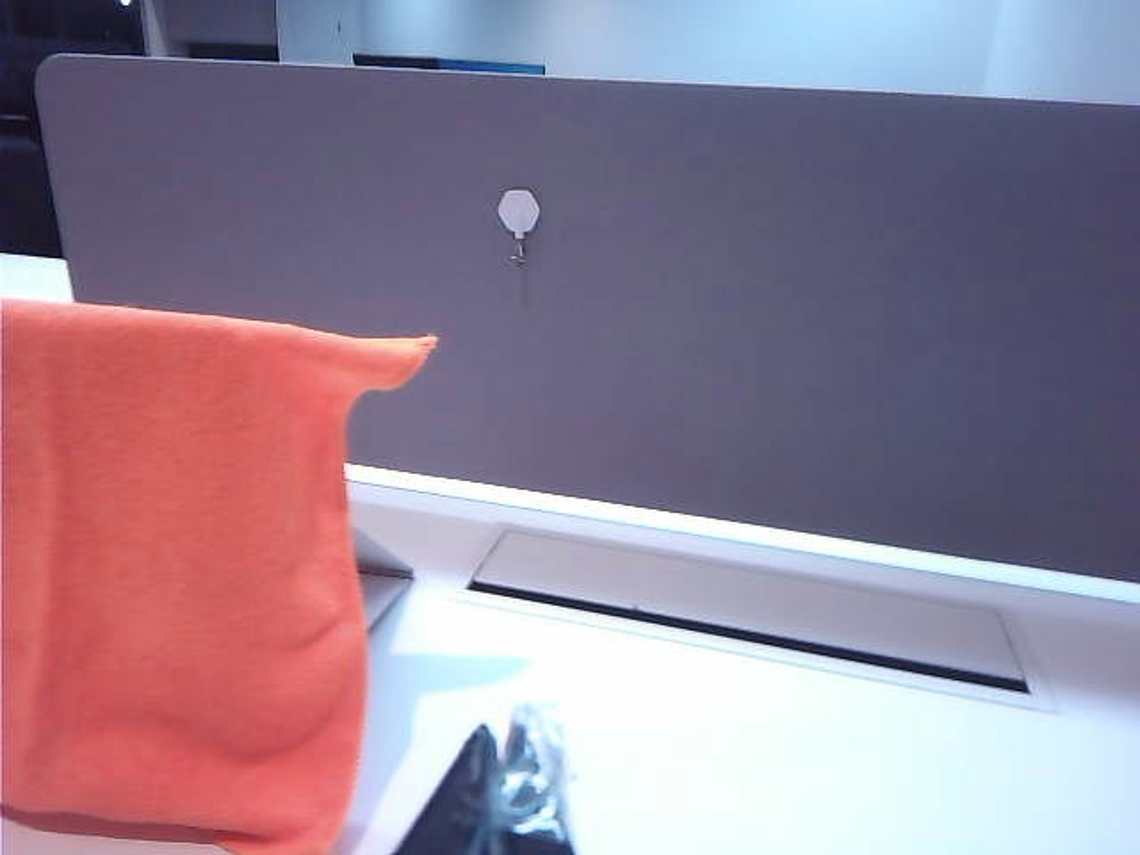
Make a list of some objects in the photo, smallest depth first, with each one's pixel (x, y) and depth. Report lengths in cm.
1. orange cloth: [184, 627], 35.4 cm
2. gray desk divider panel: [905, 321], 55.8 cm
3. white adhesive hook: [519, 209], 59.3 cm

